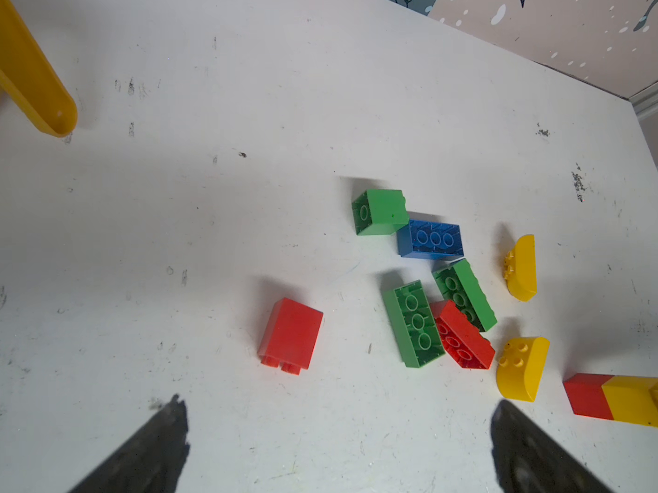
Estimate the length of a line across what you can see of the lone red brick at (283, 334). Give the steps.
Actual size: about 3.6 cm
Edge pixels: (266, 328), (315, 345)
Size in the image = sqrt((315 - 266)^2 + (345 - 328)^2) = 52 px
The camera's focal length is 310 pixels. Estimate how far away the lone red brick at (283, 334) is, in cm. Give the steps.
Distance from the camera = focal length * actual size / size in the image = 310 * 3.6 / 52 = 21.5 cm
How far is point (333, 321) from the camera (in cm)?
26.4
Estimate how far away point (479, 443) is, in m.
0.286
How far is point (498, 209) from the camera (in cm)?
39.0
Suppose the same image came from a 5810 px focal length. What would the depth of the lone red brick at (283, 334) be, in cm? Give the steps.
Distance from the camera = focal length * actual size / size in the image = 5810 * 3.6 / 52 = 402.2 cm
